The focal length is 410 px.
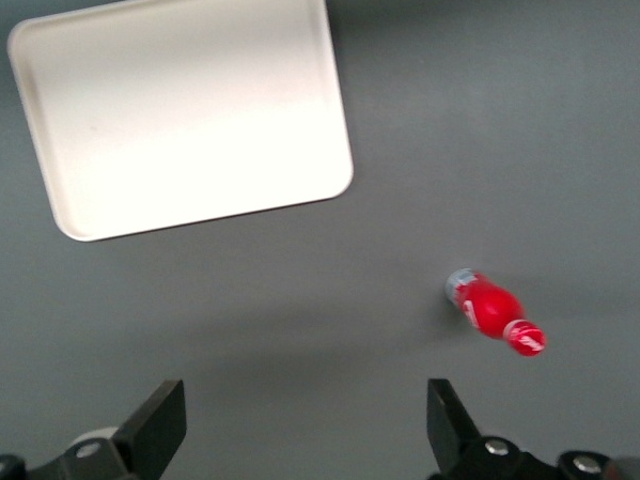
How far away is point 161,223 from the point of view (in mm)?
515

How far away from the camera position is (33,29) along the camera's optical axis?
487 mm

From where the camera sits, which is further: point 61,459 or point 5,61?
point 5,61

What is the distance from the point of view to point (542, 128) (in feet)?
1.608

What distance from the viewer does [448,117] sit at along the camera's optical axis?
49.1 cm

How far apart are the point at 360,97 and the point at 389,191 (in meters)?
0.117

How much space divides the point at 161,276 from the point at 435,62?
1.393 feet

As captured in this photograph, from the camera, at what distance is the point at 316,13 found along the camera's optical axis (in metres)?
0.477

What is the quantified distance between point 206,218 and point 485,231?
0.347 metres

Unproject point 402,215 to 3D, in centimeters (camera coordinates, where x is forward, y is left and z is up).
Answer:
(50.8, -10.2, 3.0)

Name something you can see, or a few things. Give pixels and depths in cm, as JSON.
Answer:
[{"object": "bottle", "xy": [495, 312], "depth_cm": 38.4}]

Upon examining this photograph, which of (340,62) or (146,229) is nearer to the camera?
(340,62)

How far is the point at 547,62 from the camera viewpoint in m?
0.480

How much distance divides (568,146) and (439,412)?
489mm

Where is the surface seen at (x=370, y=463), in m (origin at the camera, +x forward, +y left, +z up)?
(0.554, -0.069, -0.305)

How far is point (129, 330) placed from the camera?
53.6cm

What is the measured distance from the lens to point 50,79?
49.4 cm
